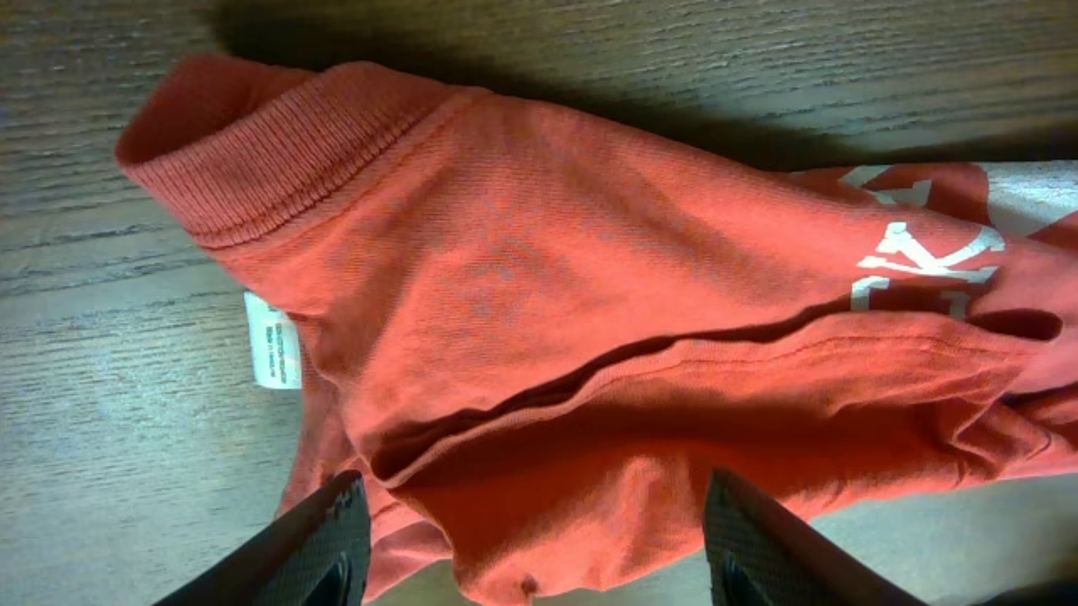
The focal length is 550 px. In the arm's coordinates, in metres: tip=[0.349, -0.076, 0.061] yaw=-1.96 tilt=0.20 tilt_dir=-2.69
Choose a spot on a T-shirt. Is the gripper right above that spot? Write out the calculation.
T-shirt: at (608, 313)
Going straight down, the gripper lands at: (506, 321)
Error right in the picture ≈ 0.028 m
Error up in the picture ≈ -0.003 m
Picture right, in the arm's axes = (cos(yaw), sin(yaw)) = (cos(-1.96), sin(-1.96)) = (-0.379, -0.925)
Picture up, in the arm's axes = (-sin(yaw), cos(yaw)) = (0.925, -0.379)
Move = error right × picture right + error up × picture up = 0.028 × (-0.379, -0.925) + (-0.003) × (0.925, -0.379) = (-0.013, -0.025) m
Goal = tip + move = (0.349, -0.076) + (-0.013, -0.025) = (0.336, -0.101) m
Distance to move = √((-0.013)² + (-0.025)²) = 0.028 m
Lined up (within 0.02 m)? 0.028 ≥ 0.02, so no
